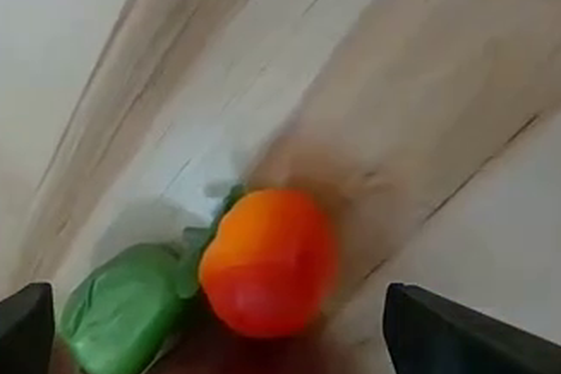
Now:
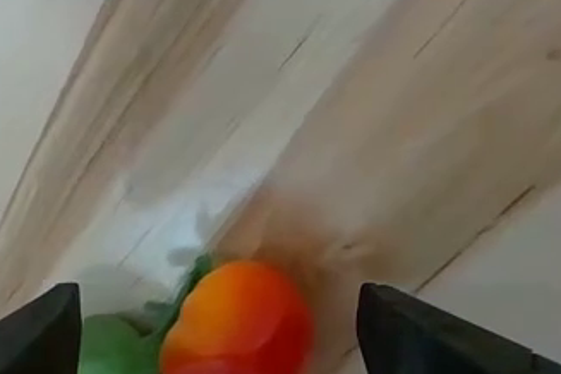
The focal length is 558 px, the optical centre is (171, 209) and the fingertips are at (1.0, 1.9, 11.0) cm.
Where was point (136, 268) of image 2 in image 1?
[175, 200]
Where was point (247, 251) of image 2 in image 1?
[277, 180]
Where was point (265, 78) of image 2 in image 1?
[293, 20]
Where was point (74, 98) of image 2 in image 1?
[120, 43]
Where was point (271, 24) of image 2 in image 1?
out of view
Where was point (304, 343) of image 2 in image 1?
[327, 261]
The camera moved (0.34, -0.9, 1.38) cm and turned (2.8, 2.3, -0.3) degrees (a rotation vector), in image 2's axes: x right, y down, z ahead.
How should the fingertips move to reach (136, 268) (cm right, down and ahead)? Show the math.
Same point in image 1: (175, 200)
Lens distortion: small
With the camera's turn undone = (175, 200) rotated by (-2.8, -2.3, 0.3) degrees = (153, 227)
Shift in y = 227 - 268 = -41 px
Pixels from centre = 227 - 209 = 18 px
Depth = (focal length × move down - pixels from centre × move ahead) / shift = (558 × (-0.9) - 18 × 1.38) / (-41) = (-502.2 - 24.84) / (-41) = -527.04 / (-41) = 12.9 cm
Right of the camera = (x - centre x) × depth / focal length = (136 - 171) × 12.9 / 558 = -0.8 cm
Down from the camera = (y - centre y) × depth / focal length = (268 - 209) × 12.9 / 558 = 1.4 cm
Offset = (right, down, depth) - fingertips = (-0.8, 1.4, 12.9) - (1.0, 1.9, 11.0) = (-1.8, -0.5, 1.9) cm
Between the fingers? no
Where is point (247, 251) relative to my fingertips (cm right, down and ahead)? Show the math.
Same point in image 1: (277, 180)
Lens distortion: small
With the camera's turn undone = (277, 180) rotated by (-2.8, -2.3, 0.3) degrees = (254, 208)
Shift in y = 208 - 251 = -43 px
Pixels from centre = 208 - 209 = -1 px
Depth = (focal length × move down - pixels from centre × move ahead) / shift = (558 × (-0.9) - (-1) × 1.38) / (-43) = (-502.2 - (-1.38)) / (-43) = -500.82 / (-43) = 11.6 cm
Right of the camera = (x - centre x) × depth / focal length = (247 - 171) × 11.6 / 558 = 1.6 cm
Down from the camera = (y - centre y) × depth / focal length = (251 - 209) × 11.6 / 558 = 0.9 cm
Offset = (right, down, depth) - fingertips = (1.6, 0.9, 11.6) - (1.0, 1.9, 11.0) = (0.6, -1.0, 0.6) cm
Between the fingers? maybe
